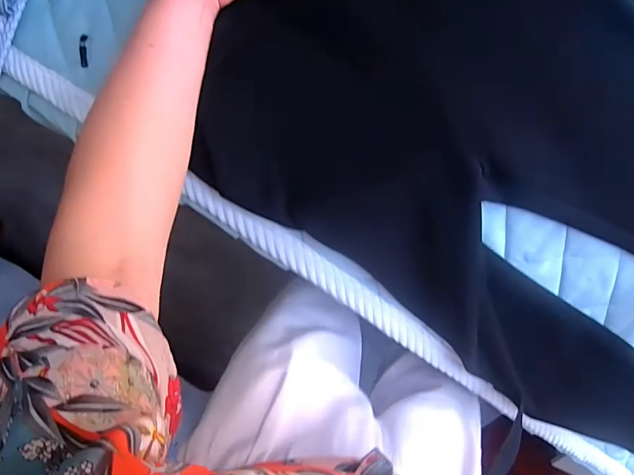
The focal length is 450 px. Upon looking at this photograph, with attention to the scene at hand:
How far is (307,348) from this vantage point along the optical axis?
20.36 inches

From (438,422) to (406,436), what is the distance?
0.071 metres

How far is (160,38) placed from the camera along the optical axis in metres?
0.258

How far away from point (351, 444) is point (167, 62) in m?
0.361

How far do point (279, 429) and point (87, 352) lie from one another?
0.273 meters

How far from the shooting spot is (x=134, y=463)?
14.1 cm

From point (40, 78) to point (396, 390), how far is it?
0.592 m

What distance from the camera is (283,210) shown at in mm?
416

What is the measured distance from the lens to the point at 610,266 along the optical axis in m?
0.409

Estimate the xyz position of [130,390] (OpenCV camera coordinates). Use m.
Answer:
(-0.081, 0.068, 0.179)

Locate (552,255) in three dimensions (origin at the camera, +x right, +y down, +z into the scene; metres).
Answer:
(0.245, 0.014, 0.419)

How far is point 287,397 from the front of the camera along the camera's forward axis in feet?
1.452

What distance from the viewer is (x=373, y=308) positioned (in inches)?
18.81

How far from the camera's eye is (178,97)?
27.0 cm

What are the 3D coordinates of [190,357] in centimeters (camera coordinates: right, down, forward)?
(-36.2, 34.9, 123.7)

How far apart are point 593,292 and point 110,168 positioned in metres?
0.477

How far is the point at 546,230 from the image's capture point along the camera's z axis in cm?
40.6
